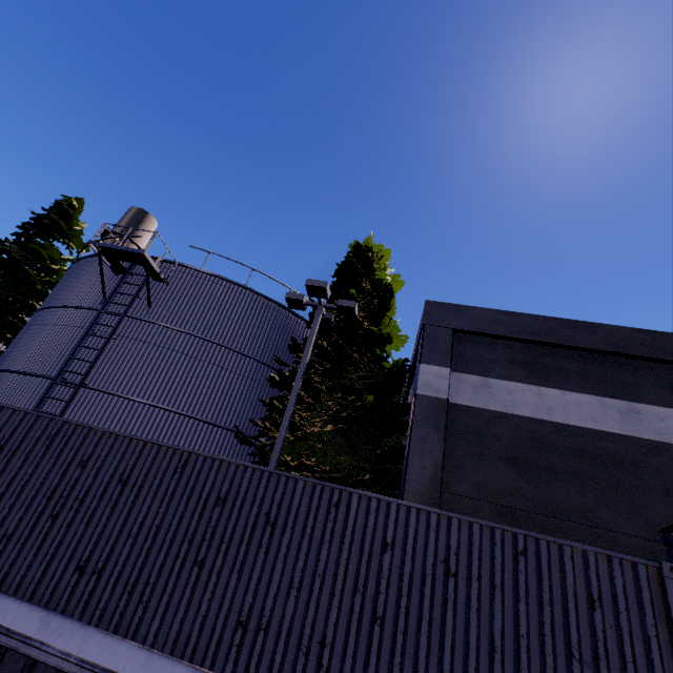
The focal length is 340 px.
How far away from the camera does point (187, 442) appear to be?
40.8ft

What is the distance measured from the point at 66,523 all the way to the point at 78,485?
537mm

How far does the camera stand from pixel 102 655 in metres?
4.17

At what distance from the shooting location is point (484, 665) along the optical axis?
393 cm

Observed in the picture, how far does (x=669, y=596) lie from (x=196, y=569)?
19.5 ft

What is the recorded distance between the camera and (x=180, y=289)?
1459cm

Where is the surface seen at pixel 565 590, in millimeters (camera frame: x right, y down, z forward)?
(2830, 3143, 4164)

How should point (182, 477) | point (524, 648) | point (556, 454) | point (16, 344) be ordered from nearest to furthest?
point (524, 648) → point (182, 477) → point (556, 454) → point (16, 344)

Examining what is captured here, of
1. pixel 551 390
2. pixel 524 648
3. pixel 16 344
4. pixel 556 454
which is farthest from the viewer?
pixel 16 344

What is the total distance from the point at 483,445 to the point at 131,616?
8.54m

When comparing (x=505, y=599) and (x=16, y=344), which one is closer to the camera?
(x=505, y=599)

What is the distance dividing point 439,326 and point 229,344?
8599 mm

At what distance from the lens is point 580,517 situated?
8.47m

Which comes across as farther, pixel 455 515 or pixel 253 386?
pixel 253 386

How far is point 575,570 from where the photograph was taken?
168 inches

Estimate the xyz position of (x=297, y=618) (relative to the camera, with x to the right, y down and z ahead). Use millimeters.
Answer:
(-504, 3612, 4305)

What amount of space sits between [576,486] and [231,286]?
14.3m

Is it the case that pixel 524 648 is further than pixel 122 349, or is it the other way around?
pixel 122 349

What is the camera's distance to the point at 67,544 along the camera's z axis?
5.00 meters

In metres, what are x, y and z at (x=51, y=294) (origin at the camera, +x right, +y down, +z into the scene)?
(-13.71, -1.99, 16.16)

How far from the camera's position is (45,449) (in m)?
5.73

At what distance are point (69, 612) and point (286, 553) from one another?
3.03 m

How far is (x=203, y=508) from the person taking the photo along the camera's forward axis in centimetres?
504
